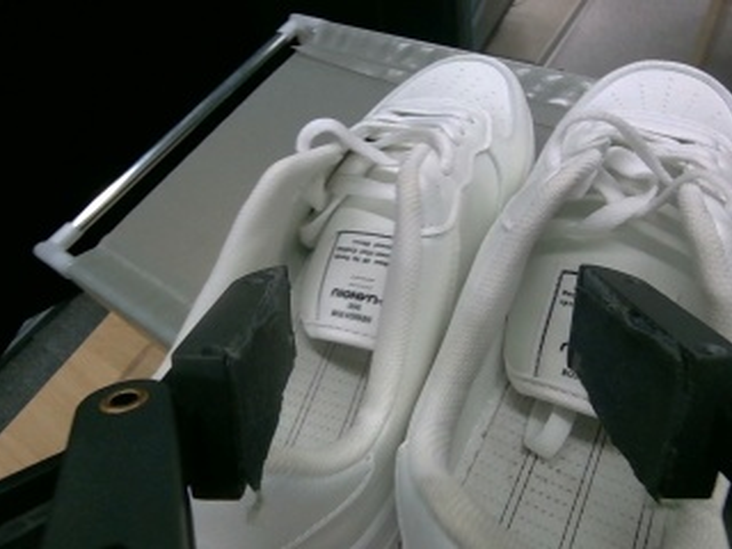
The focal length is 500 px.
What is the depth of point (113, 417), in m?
0.062
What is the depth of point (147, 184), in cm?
36.0
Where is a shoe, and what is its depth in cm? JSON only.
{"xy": [371, 211], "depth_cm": 20.2}
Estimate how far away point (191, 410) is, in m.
0.068
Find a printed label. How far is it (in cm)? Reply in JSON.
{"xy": [351, 293], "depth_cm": 19.1}
